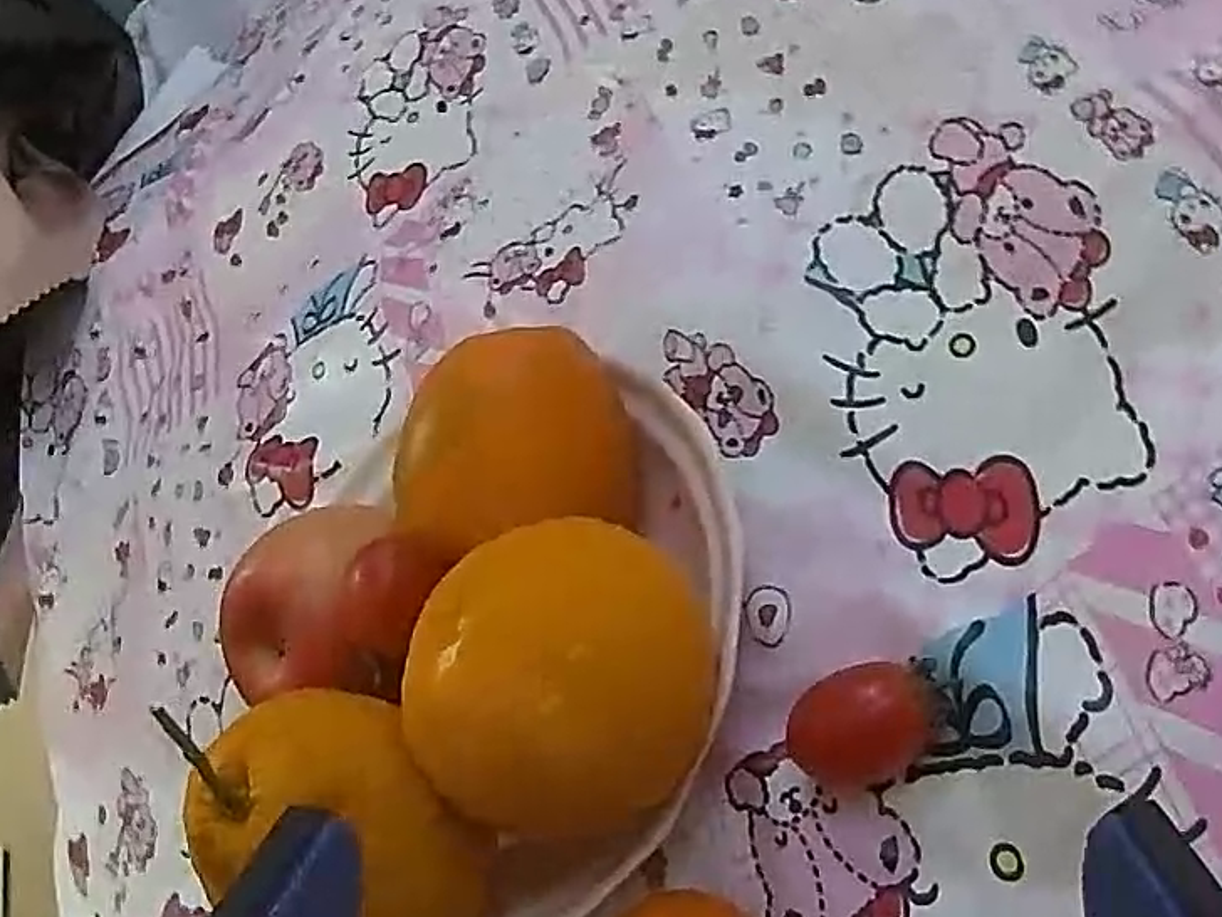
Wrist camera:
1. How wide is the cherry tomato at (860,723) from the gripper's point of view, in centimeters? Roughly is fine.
4 cm
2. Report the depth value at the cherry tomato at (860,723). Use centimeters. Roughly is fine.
24 cm
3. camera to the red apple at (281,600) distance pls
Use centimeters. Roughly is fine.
29 cm
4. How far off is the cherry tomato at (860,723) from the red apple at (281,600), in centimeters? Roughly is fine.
17 cm
